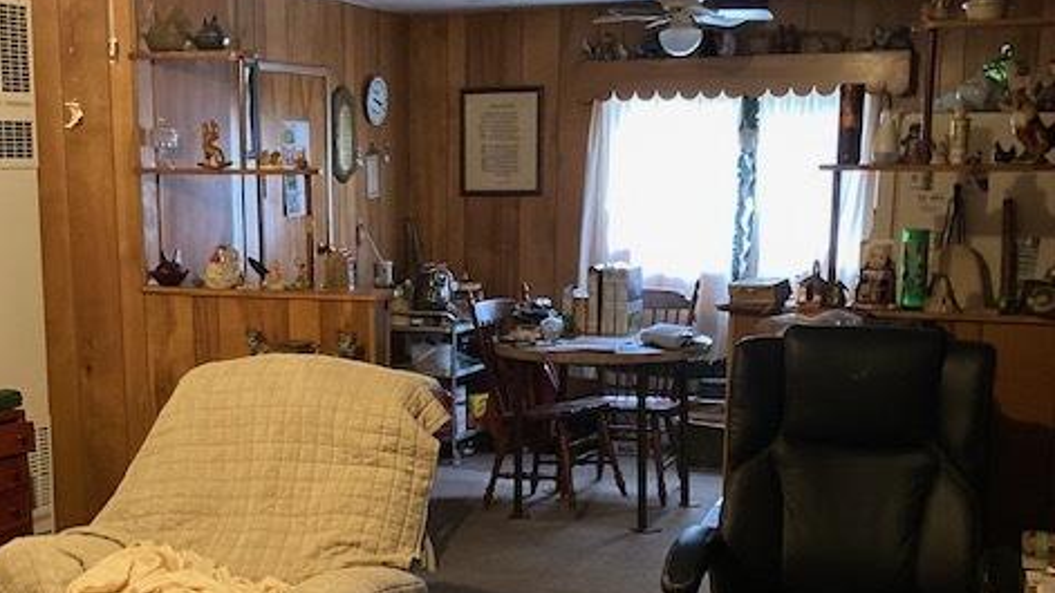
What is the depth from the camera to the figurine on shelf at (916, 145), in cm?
409.4
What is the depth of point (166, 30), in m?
5.11
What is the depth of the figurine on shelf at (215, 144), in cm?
530.9
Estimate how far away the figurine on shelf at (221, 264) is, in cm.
522.3
